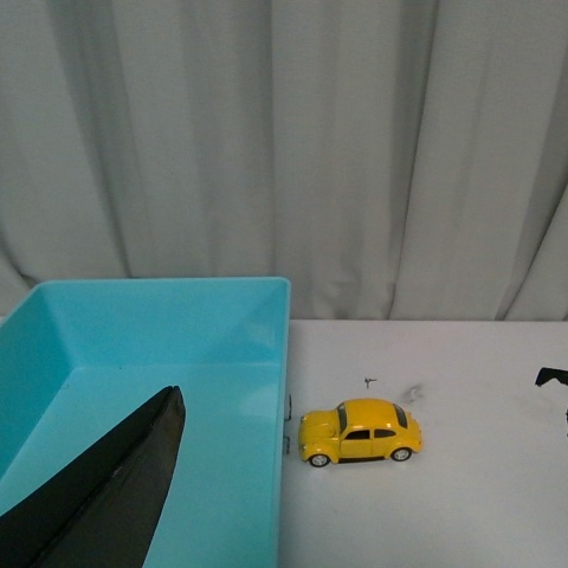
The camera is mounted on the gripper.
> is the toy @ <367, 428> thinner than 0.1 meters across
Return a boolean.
true
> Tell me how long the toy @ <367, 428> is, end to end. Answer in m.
around 0.100 meters
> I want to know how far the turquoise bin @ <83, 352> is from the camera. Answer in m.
around 0.483 meters
